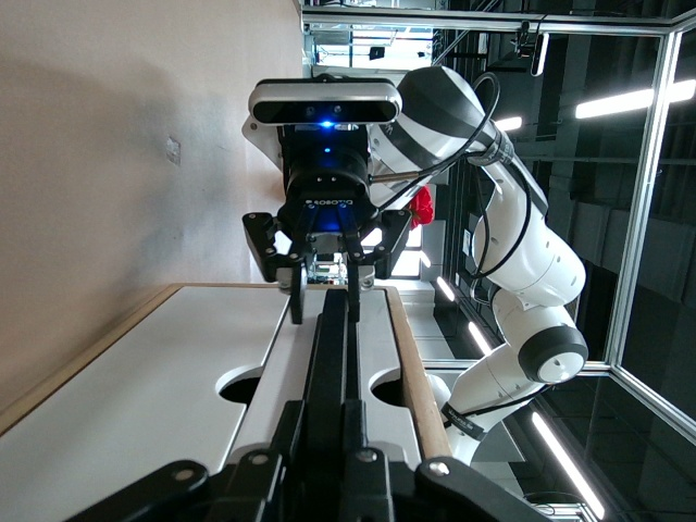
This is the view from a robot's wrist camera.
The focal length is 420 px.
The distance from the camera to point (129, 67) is 31 cm.
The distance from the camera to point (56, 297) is 23 cm.
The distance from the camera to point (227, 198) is 57 cm.
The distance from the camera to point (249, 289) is 38 cm.
